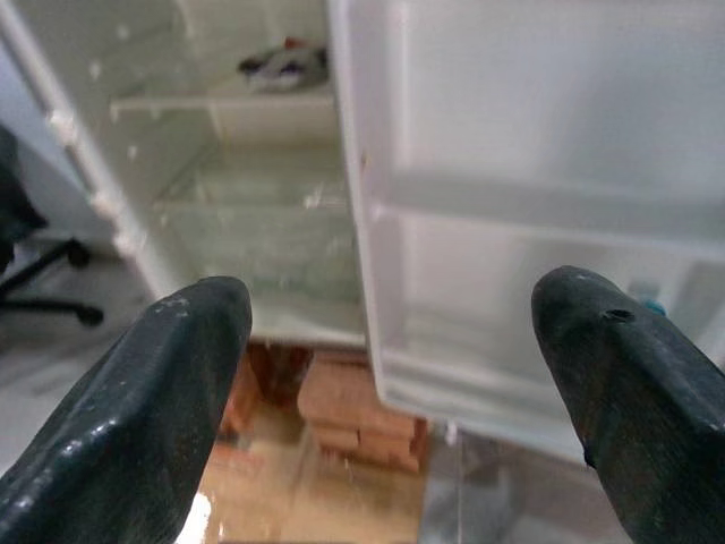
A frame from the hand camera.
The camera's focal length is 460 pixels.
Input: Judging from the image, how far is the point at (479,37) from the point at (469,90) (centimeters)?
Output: Approximately 4.2cm.
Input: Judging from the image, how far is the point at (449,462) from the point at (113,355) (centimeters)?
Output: Approximately 95.9cm.
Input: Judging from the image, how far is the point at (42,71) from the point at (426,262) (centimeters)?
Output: Approximately 55.8cm.
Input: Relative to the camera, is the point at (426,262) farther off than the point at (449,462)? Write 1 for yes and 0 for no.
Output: 0
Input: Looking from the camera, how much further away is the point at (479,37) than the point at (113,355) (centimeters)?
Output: Approximately 28.6cm.
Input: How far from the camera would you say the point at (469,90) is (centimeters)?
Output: Approximately 38.5cm.
